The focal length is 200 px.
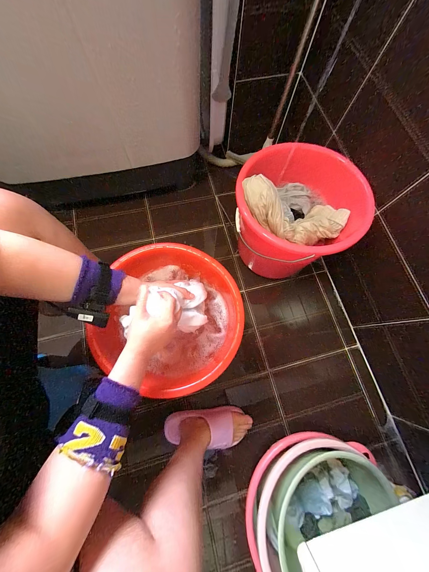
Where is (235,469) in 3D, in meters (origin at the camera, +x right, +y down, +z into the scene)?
(0.069, 0.603, 0.661)

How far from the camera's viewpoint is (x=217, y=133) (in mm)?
823

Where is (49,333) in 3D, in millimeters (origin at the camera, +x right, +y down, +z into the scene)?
(-566, 162, 688)

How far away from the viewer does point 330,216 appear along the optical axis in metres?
0.63

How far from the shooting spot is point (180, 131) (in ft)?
2.07

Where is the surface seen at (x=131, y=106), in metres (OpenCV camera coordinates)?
(-0.227, -0.491, 0.550)

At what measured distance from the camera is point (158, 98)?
54.0 centimetres

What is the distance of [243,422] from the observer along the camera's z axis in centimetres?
61.8

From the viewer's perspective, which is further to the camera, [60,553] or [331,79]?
[331,79]

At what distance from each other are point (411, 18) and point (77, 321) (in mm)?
1154

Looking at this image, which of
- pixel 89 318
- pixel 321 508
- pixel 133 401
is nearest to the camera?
pixel 133 401

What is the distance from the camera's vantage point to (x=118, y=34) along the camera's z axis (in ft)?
1.34

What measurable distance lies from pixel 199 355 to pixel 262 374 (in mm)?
294

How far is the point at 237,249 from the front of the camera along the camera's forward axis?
82.9cm

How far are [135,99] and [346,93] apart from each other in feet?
1.86

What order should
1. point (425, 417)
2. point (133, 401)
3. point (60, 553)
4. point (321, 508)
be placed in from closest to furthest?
point (60, 553), point (133, 401), point (321, 508), point (425, 417)

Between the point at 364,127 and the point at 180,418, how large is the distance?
104.7 centimetres

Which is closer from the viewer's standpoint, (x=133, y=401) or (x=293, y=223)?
(x=133, y=401)

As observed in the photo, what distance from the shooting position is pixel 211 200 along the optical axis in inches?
34.91

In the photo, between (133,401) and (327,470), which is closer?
(133,401)

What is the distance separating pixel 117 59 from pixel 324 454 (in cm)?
103.7

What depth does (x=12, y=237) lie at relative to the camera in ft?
0.94

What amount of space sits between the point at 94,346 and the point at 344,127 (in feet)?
2.98
